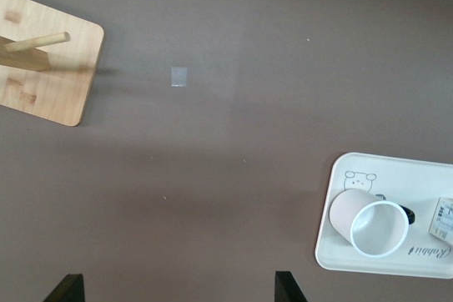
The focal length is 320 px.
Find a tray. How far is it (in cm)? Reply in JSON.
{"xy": [415, 183], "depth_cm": 58.1}
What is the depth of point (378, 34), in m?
0.524
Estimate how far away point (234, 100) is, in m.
0.523
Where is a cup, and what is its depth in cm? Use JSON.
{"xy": [372, 223], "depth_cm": 57.6}
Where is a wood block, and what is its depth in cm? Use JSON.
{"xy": [53, 95], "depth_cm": 49.0}
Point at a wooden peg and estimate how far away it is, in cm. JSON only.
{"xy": [57, 37], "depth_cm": 31.3}
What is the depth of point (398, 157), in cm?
56.9
